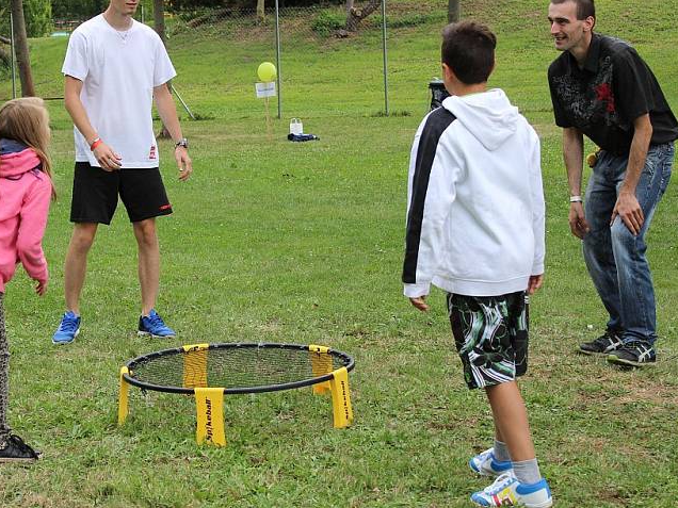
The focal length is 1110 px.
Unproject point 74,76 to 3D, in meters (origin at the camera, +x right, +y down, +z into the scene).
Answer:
(-1.48, -0.99, 6.14)

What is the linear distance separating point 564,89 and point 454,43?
2.12 metres

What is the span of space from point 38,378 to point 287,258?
3.60m

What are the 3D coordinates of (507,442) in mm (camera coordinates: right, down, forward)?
(582, 650, 3853)

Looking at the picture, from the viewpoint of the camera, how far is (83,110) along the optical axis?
6.18 m

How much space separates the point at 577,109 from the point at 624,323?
1.14 meters

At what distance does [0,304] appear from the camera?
14.3 feet

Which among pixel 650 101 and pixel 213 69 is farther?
pixel 213 69

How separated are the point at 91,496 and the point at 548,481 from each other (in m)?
1.66

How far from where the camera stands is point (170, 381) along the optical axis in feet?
17.4

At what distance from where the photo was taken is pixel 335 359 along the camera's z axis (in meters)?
5.29

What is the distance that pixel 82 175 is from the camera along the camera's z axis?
637cm

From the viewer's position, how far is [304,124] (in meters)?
21.6

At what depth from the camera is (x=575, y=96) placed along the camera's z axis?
5.73 m

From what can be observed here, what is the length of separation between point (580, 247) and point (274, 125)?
526 inches

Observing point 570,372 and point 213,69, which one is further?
point 213,69

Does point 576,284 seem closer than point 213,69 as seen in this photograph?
Yes

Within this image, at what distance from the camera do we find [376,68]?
35648 millimetres

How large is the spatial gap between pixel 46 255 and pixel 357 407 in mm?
4776

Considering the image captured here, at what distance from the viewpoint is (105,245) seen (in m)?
9.59

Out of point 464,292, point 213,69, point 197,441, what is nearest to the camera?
point 464,292

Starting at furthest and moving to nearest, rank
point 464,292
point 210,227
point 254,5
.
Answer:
point 254,5, point 210,227, point 464,292

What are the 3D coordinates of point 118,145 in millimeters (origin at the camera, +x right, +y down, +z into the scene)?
(-1258, -621, 6296)
